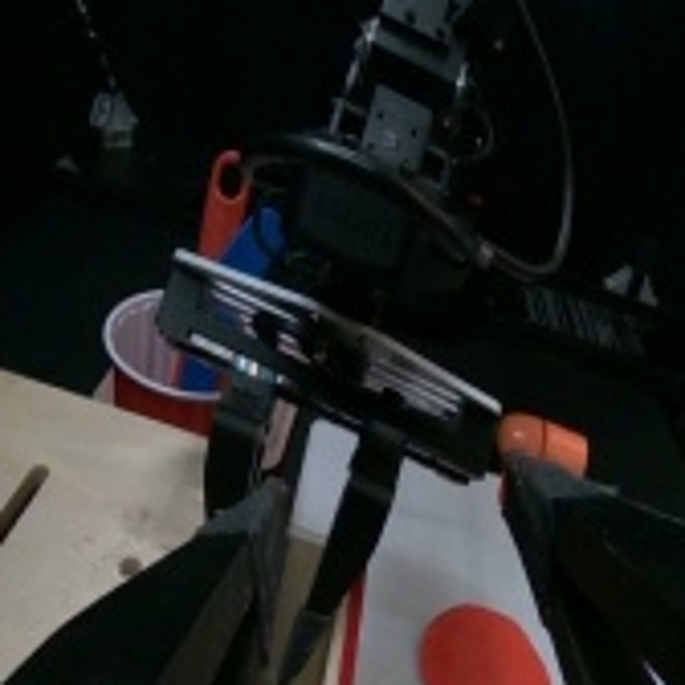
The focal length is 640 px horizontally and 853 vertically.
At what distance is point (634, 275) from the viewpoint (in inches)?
33.40

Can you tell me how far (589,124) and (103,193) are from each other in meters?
0.598

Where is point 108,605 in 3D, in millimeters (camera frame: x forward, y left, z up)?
(91, 33, -28)

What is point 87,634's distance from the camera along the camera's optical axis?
85 millimetres

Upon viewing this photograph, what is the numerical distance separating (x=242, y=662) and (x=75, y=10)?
75.1 centimetres

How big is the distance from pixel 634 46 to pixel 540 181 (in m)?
0.163

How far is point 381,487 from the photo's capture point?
0.806 ft

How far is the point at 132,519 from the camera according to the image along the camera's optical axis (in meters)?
0.263

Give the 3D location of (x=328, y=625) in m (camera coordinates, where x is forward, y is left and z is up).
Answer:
(0.256, 0.006, -0.087)

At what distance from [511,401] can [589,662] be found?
1.715 ft

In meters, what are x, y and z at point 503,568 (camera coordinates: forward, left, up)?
(0.439, -0.114, -0.120)

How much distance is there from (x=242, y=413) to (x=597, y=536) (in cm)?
16.8

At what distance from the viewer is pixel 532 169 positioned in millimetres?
835

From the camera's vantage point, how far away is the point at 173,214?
731mm

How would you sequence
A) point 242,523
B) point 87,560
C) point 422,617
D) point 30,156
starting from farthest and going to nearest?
point 30,156
point 422,617
point 87,560
point 242,523

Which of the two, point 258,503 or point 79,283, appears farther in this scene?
point 79,283

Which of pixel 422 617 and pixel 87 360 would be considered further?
pixel 87 360

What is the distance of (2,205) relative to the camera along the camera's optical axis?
65.2 cm

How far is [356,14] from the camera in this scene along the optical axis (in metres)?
0.783

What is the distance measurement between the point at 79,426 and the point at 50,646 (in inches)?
8.93

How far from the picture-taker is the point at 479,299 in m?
0.717

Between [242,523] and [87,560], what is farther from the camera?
[87,560]

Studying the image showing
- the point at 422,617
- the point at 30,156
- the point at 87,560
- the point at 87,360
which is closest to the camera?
the point at 87,560
